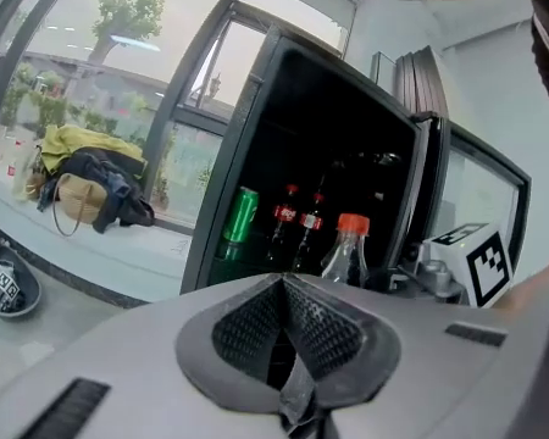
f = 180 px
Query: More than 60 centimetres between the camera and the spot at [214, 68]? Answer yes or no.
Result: Yes
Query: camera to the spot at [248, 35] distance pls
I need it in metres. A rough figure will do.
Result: 0.88 metres
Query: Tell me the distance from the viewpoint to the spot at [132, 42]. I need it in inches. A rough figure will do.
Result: 26 inches
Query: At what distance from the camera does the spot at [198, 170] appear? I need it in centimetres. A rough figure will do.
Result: 100 centimetres
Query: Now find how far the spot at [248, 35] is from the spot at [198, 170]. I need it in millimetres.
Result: 1007 millimetres
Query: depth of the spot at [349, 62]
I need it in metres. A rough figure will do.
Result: 0.89 metres
